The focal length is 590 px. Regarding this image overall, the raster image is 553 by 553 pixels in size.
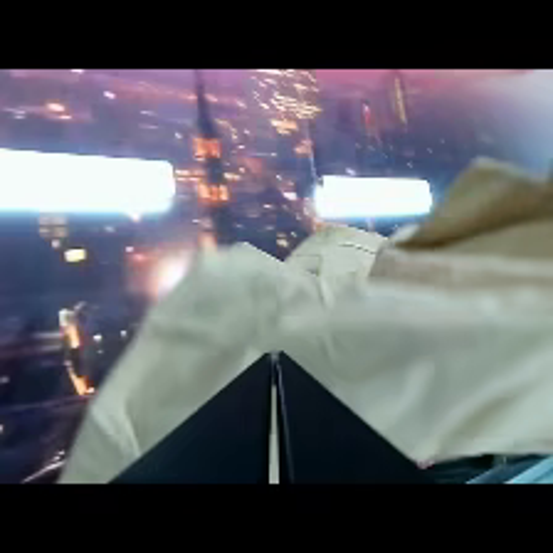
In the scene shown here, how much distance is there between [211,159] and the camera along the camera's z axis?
537mm

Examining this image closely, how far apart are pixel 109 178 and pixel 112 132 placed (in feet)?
0.133

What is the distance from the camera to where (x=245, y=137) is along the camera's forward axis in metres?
0.565

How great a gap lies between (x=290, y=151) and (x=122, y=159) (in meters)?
0.185

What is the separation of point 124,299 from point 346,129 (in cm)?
33.8

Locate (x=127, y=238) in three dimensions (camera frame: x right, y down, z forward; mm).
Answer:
(-105, -38, 473)

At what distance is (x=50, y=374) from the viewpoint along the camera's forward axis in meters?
0.418

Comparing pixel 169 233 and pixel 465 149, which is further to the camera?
pixel 465 149

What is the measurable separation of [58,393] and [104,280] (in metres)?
0.092

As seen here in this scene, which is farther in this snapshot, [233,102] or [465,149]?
[465,149]

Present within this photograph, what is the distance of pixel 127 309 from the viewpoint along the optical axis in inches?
18.20

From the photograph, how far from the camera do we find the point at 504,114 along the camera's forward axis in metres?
0.884

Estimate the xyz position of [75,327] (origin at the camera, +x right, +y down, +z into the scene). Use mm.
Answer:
(-134, 30, 435)

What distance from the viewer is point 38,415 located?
40.8cm

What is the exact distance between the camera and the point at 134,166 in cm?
48.8

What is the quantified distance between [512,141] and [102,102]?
2.131ft

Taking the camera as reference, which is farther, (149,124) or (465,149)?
(465,149)

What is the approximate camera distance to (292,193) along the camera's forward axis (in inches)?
23.21

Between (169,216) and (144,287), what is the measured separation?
2.66 inches

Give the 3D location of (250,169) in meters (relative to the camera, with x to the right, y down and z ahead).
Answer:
(-0.007, -0.111, 0.562)

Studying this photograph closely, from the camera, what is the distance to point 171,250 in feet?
1.626
